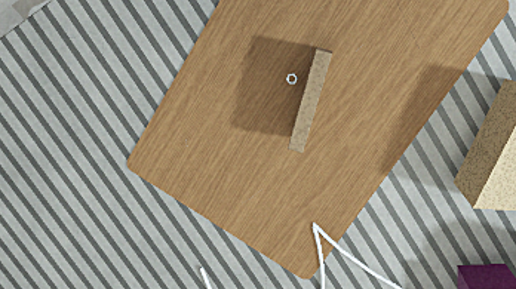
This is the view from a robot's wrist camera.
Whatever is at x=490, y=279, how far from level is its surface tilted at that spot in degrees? 90
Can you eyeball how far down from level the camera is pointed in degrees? 73
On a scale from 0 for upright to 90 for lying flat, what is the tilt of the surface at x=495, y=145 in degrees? 1
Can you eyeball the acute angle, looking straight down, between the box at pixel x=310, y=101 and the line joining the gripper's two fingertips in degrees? 76
